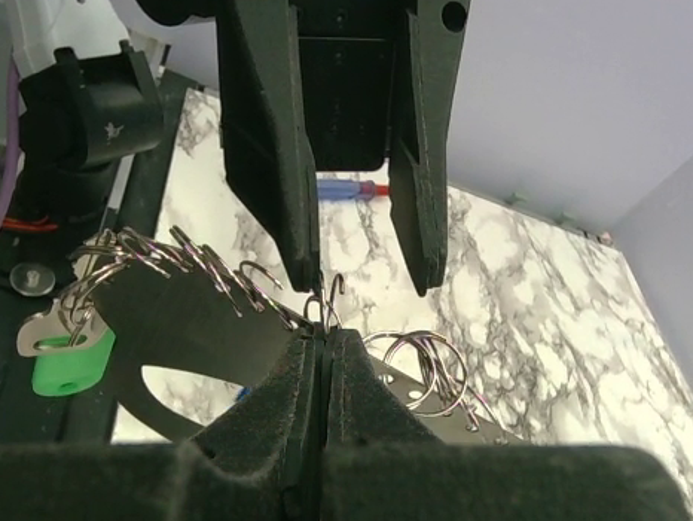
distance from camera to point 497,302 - 27.0 inches.
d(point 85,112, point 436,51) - 11.4 inches.
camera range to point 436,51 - 6.7 inches.
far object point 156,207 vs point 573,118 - Point 573,118.
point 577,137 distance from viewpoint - 32.8 inches.
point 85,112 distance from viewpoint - 15.0 inches.
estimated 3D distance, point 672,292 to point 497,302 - 13.5 inches.
